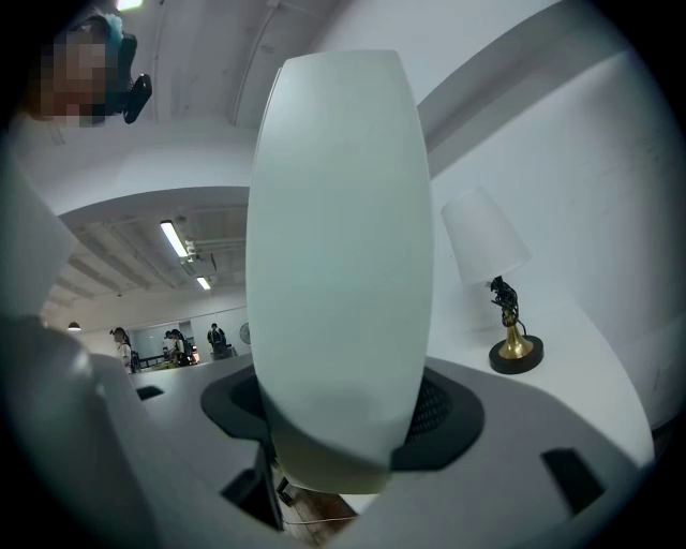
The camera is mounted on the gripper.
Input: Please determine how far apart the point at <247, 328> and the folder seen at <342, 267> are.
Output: 571.3 centimeters.
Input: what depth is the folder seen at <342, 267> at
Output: 5.7 centimeters.
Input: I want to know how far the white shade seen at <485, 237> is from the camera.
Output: 24.7 centimeters.
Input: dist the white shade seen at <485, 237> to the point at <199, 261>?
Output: 438.8 centimeters.
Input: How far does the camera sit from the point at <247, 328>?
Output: 454.3 centimeters.
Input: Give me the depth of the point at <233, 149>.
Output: 113.3 centimeters.
